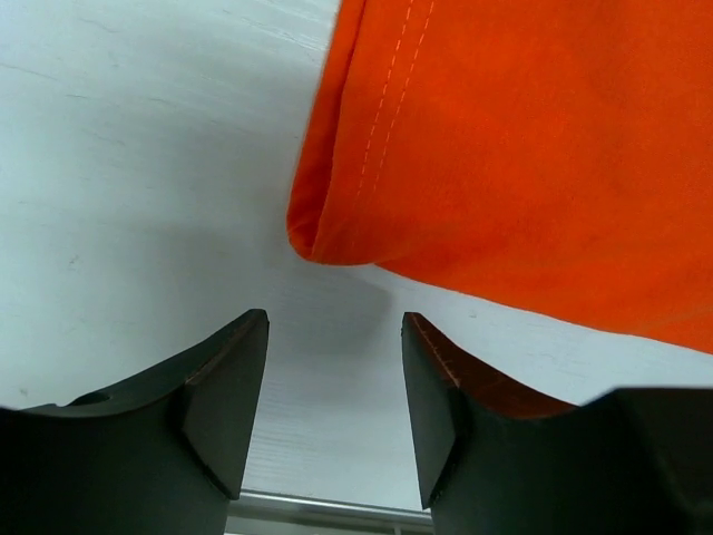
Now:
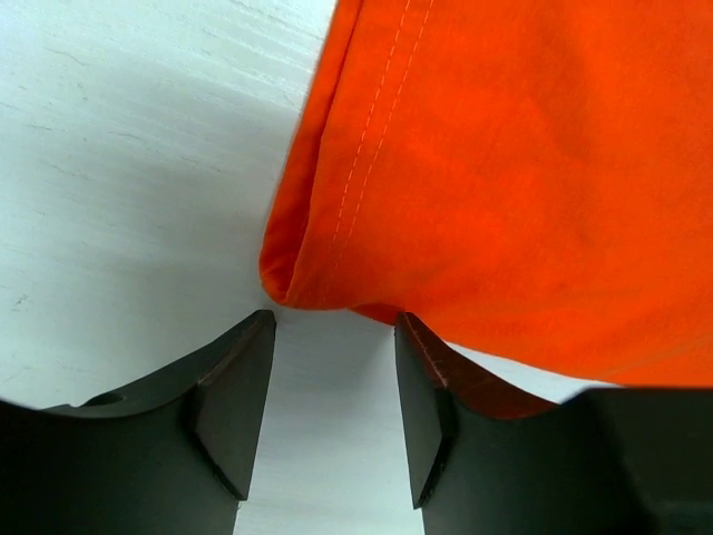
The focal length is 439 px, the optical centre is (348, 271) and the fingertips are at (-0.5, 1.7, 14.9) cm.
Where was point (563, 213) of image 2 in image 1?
[596, 162]
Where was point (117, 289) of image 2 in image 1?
[158, 248]
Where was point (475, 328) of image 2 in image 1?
[503, 283]
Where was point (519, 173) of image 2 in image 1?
[550, 121]
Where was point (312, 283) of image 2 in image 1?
[336, 240]
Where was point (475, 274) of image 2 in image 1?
[502, 228]
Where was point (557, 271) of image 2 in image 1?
[590, 223]
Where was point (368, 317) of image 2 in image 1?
[393, 272]
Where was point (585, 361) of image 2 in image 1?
[619, 315]
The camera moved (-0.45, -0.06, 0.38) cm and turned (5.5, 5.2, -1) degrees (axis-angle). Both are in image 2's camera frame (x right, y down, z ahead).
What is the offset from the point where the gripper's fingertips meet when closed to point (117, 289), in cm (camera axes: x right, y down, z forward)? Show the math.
Match in image 1: (158, 248)
Lens distortion: small
Without the rotation = (158, 248) rotated by (-5.5, -5.2, 1) degrees = (109, 286)
Shift in x = 109 − 117 = -8 px, too small to triangulate
Estimated depth ≈ 13.9 cm
Right of the camera = (x − centre x) × depth / focal length = (117 − 348) × 13.9 / 439 = -7.3 cm
Down from the camera = (y − centre y) × depth / focal length = (289 − 271) × 13.9 / 439 = 0.6 cm
From the fingertips = (right, down, depth) − fingertips = (-7.3, 0.6, 13.9) − (-0.5, 1.7, 14.9) = (-6.8, -1.1, -1.0) cm
Would closing now pinch that exact spot? no
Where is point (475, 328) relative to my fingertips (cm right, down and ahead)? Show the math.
Match in image 1: (503, 283)
Lens distortion: small
Without the rotation = (503, 283) rotated by (-5.5, -5.2, 1) degrees = (460, 327)
Shift in x = 460 − 475 = -15 px
Pixels from centre = 460 − 348 = 112 px
Depth = (focal length × move right − pixels from centre × move ahead) / shift = (439 × (-0.45) − 112 × 0.38) / (-15) = (-197.55 − 42.56) / (-15) = -240.11 / (-15) = 16.0 cm
Right of the camera = (x − centre x) × depth / focal length = (475 − 348) × 16.0 / 439 = 4.6 cm
Down from the camera = (y − centre y) × depth / focal length = (328 − 271) × 16.0 / 439 = 2.1 cm
From the fingertips = (right, down, depth) − fingertips = (4.6, 2.1, 16.0) − (-0.5, 1.7, 14.9) = (5.1, 0.4, 1.1) cm
Would closing now pinch that exact spot? no
